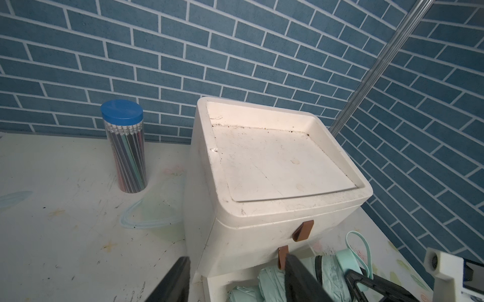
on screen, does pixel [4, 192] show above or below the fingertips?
above

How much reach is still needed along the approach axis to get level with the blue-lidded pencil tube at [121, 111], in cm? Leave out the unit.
26.0

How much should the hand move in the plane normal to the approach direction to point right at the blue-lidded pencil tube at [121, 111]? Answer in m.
0.214 left, then 0.024 up

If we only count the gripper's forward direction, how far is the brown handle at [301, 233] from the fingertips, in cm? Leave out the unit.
11.2

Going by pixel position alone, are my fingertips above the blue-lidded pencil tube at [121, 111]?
no

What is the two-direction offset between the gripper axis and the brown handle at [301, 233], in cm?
9.4 right, then 10.9 down

